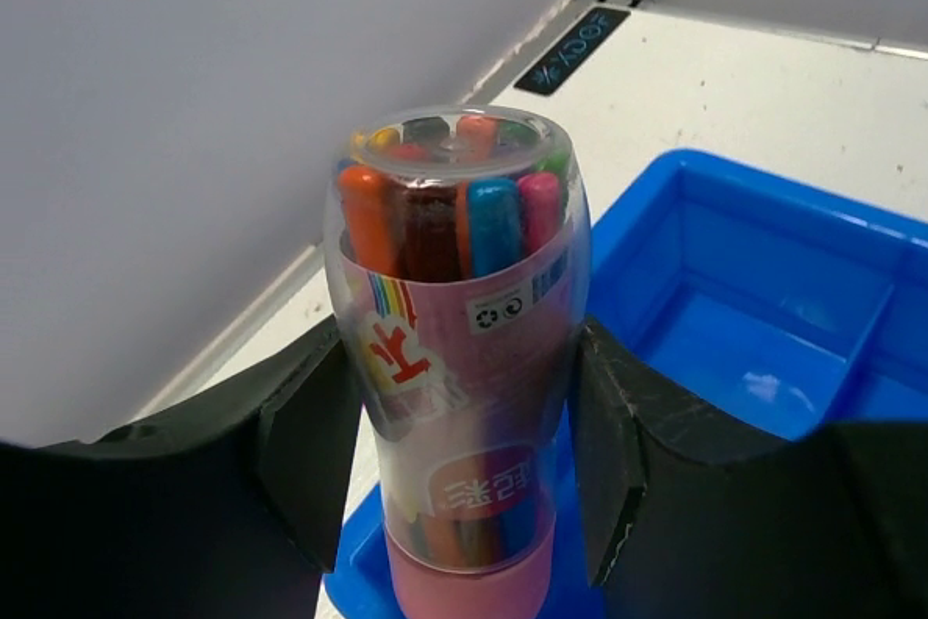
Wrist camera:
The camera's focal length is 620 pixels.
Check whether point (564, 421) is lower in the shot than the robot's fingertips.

yes

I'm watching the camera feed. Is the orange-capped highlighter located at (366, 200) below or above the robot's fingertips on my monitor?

above

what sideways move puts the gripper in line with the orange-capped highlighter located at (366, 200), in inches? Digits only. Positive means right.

-0.6

